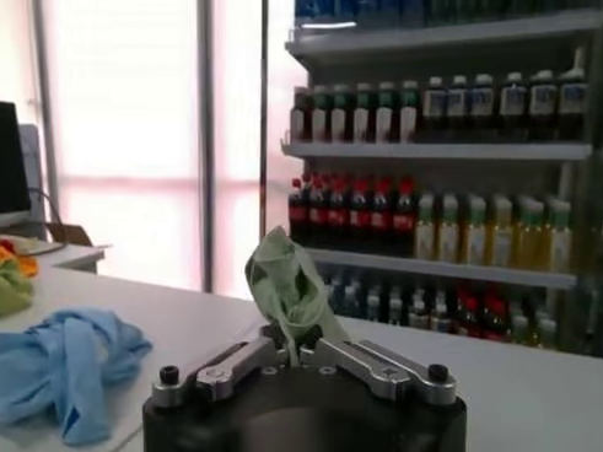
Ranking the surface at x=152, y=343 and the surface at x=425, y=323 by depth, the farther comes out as the surface at x=425, y=323.
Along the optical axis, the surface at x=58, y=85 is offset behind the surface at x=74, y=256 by 1.39m.
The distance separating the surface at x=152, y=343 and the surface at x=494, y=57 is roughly 1.38m.
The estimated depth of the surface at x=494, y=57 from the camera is 1.39m.
